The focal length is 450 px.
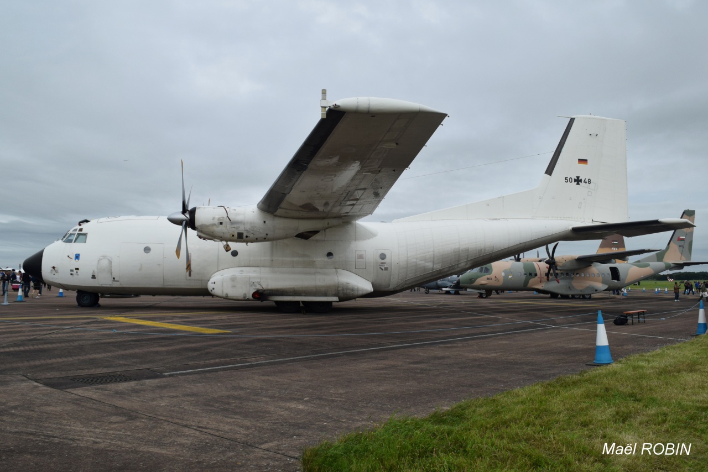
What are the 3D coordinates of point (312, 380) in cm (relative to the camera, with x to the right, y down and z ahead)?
(-54, 188, 578)

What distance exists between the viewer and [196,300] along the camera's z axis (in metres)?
22.4

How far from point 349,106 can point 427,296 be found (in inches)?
1111

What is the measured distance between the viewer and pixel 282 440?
3553 millimetres

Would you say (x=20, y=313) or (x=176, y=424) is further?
(x=20, y=313)

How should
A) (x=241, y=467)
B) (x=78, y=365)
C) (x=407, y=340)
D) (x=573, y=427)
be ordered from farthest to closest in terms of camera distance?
(x=407, y=340) > (x=78, y=365) > (x=573, y=427) > (x=241, y=467)

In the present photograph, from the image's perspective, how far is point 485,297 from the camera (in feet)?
104

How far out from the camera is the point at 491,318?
49.5 ft

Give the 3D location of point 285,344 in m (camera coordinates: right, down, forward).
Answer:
(-1.34, 2.14, 8.75)

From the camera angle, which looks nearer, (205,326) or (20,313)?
(205,326)

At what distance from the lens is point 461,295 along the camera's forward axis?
36594mm

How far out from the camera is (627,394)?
15.5 ft

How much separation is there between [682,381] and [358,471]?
4542mm

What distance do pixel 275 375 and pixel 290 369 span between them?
407 mm

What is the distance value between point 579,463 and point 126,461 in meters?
3.11

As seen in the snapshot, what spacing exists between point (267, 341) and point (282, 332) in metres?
1.51

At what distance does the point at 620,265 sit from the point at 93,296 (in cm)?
3135

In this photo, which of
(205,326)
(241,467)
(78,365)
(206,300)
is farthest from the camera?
(206,300)

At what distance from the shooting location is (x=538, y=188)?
17219 millimetres

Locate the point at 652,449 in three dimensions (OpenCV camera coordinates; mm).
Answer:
(2194, 1568, 3275)

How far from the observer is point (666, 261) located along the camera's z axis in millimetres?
33000

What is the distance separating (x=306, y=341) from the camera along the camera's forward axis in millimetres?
9281

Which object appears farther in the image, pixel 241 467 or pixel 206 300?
pixel 206 300
